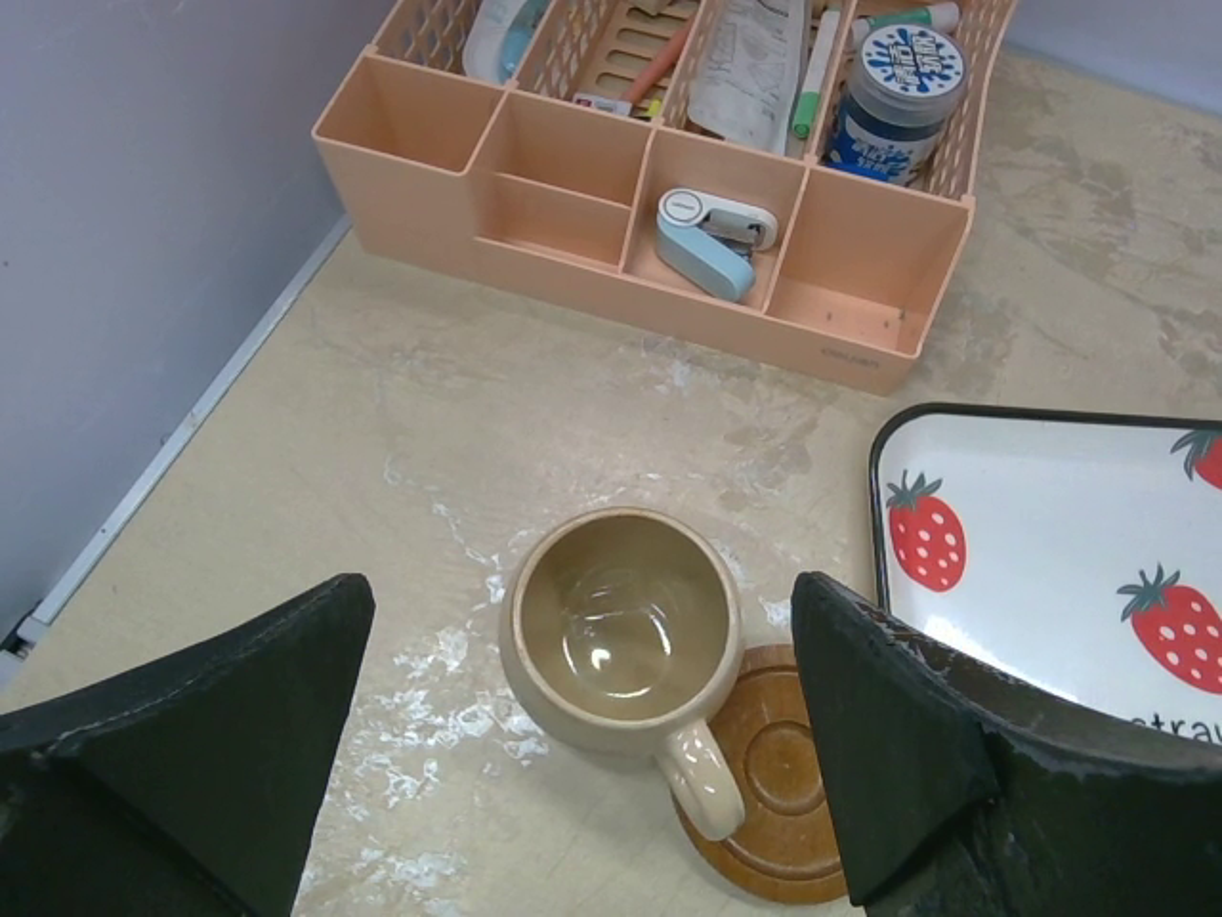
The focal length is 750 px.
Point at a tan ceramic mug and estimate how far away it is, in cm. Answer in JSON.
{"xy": [621, 629], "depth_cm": 35.4}
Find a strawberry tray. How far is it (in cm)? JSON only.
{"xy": [1045, 539], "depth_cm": 38.6}
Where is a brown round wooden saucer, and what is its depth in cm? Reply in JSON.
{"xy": [783, 858], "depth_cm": 31.9}
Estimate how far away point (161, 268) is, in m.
0.399
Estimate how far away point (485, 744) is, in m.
0.342
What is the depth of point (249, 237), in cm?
44.4
